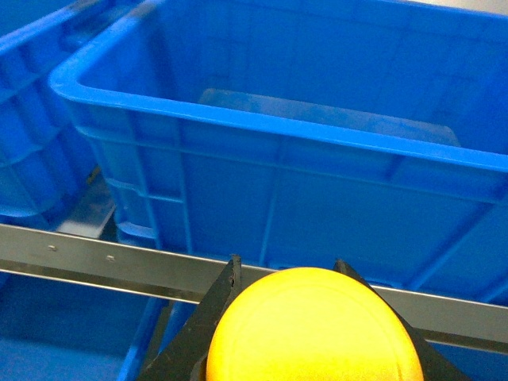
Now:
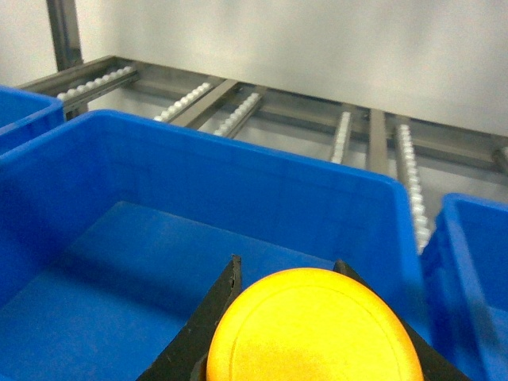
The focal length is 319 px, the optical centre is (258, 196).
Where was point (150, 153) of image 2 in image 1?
[257, 20]
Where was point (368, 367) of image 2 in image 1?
on the gripper
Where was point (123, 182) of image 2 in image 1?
[214, 65]
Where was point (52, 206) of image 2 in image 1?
[173, 78]
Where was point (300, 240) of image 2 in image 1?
[403, 104]
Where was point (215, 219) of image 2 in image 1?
[315, 95]
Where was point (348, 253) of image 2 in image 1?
[451, 111]
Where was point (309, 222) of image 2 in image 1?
[419, 81]
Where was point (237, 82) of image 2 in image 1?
out of view
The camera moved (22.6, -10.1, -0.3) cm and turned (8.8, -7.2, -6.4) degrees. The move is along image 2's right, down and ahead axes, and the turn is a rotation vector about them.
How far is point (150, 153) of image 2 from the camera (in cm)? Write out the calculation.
In image 1: (257, 20)
Lens distortion: small
Corrected for the turn = (257, 20) rotated by (-8.8, 7.2, 6.4) degrees = (312, 81)
Shift in x = 312 - 150 = 162 px
Pixels from centre = 312 - 258 = 54 px
Depth = (focal length * move right - pixels from centre * move ahead) / shift = (319 * 22.6 - 54 * (-0.3)) / 162 = (7209.4 - (-16.2)) / 162 = 7225.6 / 162 = 44.6 cm
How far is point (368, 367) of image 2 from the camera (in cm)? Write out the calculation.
In image 1: it moves with the camera, so can't triangulate
Depth by eye: about 5.9 cm
